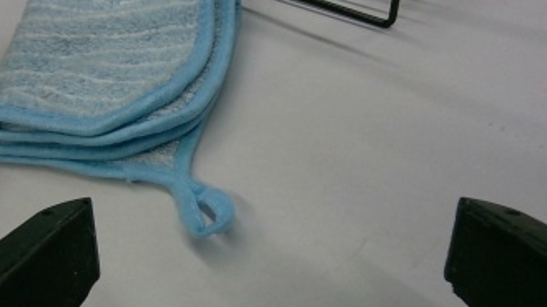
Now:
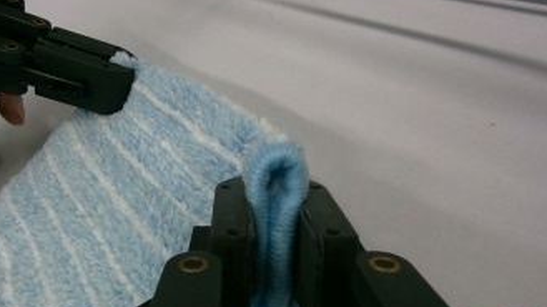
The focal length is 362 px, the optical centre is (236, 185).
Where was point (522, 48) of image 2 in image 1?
[258, 8]
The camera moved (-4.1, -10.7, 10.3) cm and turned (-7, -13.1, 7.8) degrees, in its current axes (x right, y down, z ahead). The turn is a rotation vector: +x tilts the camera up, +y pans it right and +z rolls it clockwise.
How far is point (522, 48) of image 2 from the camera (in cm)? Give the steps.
Same point in image 1: (258, 8)
Lens distortion: small
Corrected for the turn = (258, 8) rotated by (7, 13.1, -7.8) degrees = (318, -66)
Parallax in x = 318 - 522 = -204 px
Pixels from centre = 318 - 236 = 82 px
Depth = (focal length * move right - pixels from centre * move ahead) / parallax = (362 * (-4.1) - 82 * 10.3) / (-204) = (-1484.2 - 844.6) / (-204) = -2328.8 / (-204) = 11.4 cm
